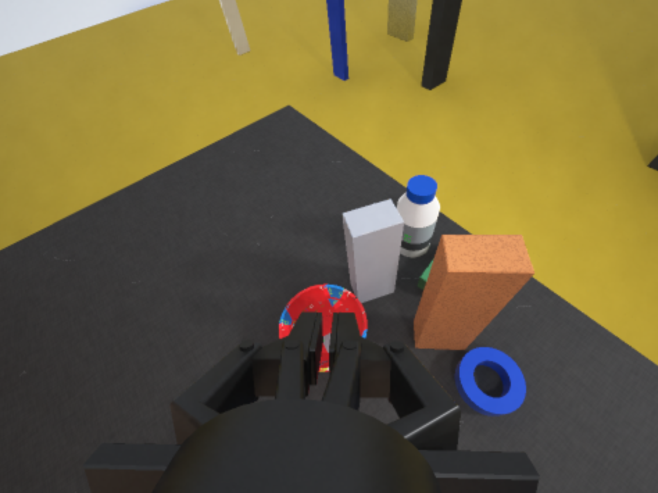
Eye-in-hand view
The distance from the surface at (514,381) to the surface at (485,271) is 16.2 centimeters.
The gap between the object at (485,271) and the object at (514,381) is 0.5 centimeters.
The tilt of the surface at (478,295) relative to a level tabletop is 90 deg.
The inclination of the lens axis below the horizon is 55 deg.
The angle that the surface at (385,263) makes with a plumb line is 0 deg.
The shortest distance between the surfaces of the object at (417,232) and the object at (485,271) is 8.5 centimeters.
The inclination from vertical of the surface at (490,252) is 90 deg.
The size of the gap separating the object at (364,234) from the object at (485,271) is 4.1 centimeters.
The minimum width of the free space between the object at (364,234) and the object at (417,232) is 3.5 centimeters.
